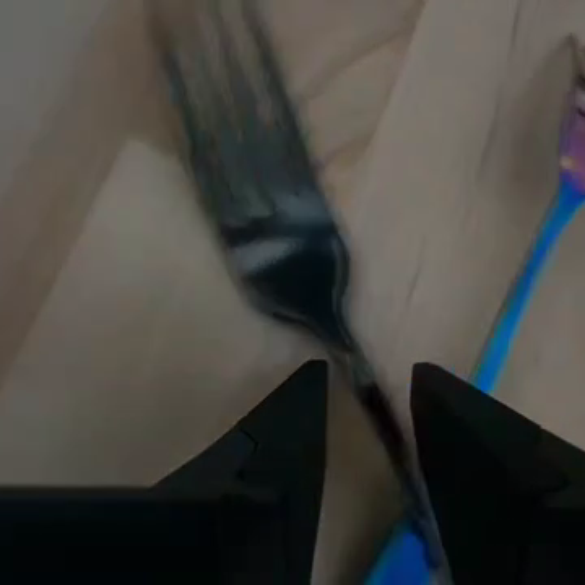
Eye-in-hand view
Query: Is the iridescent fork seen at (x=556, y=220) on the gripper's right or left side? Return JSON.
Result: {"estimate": "right"}
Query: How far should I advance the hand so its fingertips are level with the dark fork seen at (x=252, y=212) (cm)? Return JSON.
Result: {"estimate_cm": 0.9}
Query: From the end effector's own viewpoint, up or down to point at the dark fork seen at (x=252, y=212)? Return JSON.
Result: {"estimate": "up"}
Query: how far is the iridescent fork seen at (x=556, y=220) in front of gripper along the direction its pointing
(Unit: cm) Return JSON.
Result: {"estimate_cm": 4.1}
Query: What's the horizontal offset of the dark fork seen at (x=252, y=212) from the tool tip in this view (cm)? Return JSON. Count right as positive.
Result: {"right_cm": -2.5}
